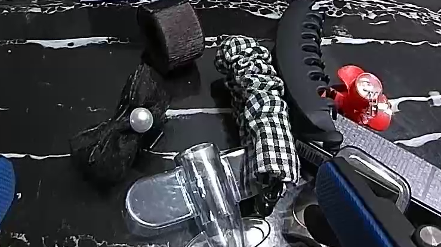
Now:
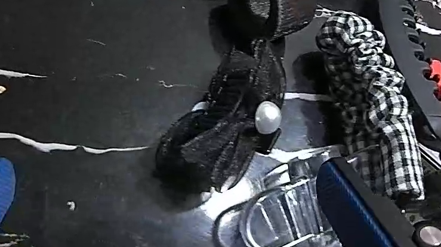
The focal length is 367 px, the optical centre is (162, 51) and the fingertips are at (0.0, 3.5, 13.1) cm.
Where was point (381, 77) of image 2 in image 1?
[253, 82]
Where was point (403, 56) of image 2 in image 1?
[293, 65]
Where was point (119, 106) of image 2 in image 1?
[59, 126]
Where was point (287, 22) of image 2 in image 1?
[175, 52]
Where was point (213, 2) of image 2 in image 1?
[136, 46]
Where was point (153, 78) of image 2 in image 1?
[83, 105]
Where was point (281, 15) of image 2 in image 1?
[169, 47]
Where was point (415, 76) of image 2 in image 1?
[301, 79]
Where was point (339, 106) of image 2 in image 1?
[234, 115]
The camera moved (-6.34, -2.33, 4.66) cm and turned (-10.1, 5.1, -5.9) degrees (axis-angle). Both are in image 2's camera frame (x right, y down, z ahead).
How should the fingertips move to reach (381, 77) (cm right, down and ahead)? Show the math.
Match in image 1: (253, 82)
Lens distortion: too large to triangulate
Estimated depth ≈ 13.6 cm
Right of the camera ≈ 9.3 cm
Down from the camera ≈ 1.1 cm
From the fingertips = (right, down, depth) - fingertips = (9.3, 1.1, 13.6) - (0.0, 3.5, 13.1) = (9.3, -2.4, 0.5) cm
Would closing now pinch that exact spot? no
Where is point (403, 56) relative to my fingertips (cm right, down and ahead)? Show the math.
Match in image 1: (293, 65)
Lens distortion: too large to triangulate
Estimated depth ≈ 15.0 cm
Right of the camera ≈ 11.7 cm
Down from the camera ≈ 0.3 cm
From the fingertips = (right, down, depth) - fingertips = (11.7, 0.3, 15.0) - (0.0, 3.5, 13.1) = (11.7, -3.2, 1.9) cm
Would closing now pinch that exact spot? no
